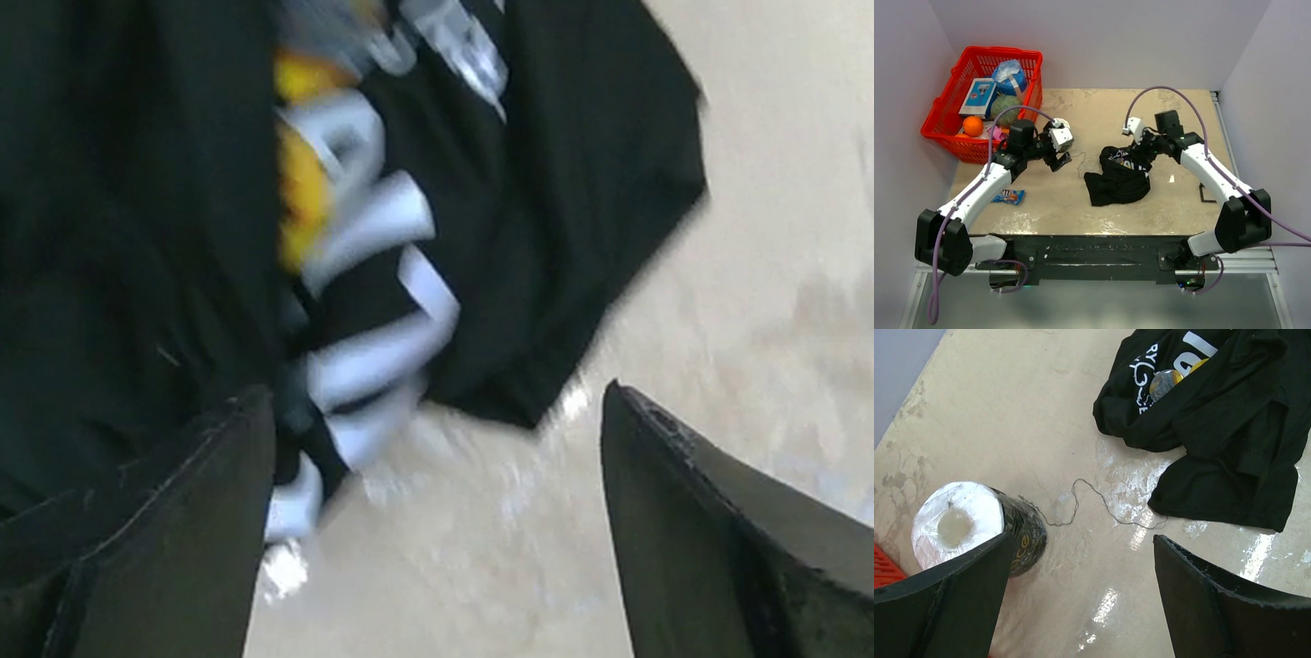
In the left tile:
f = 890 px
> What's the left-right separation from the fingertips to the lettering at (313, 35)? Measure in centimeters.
left 3.2 centimeters
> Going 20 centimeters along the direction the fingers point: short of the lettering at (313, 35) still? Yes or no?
no
